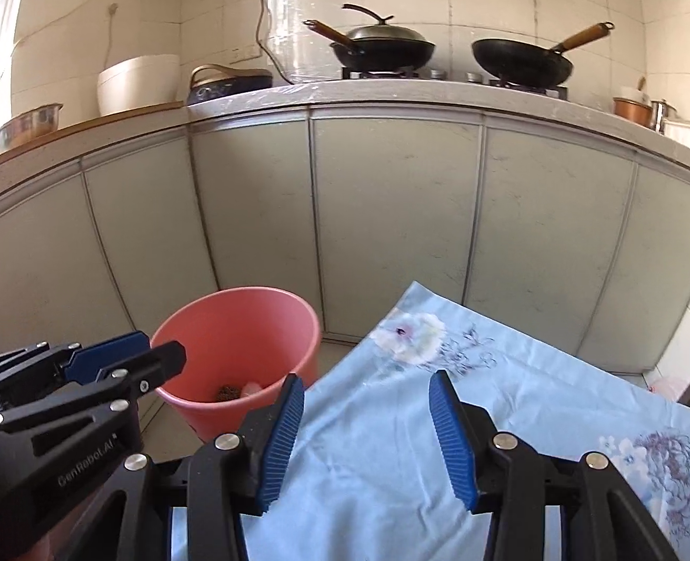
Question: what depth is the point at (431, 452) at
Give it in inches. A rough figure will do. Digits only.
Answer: 9

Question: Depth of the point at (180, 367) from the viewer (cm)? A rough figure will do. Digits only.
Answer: 15

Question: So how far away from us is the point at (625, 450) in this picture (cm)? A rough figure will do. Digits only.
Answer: 19

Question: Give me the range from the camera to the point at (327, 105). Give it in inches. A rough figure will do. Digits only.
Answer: 26

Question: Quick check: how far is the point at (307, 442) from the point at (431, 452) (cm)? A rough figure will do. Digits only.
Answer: 11

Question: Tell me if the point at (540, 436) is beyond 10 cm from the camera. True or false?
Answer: True.

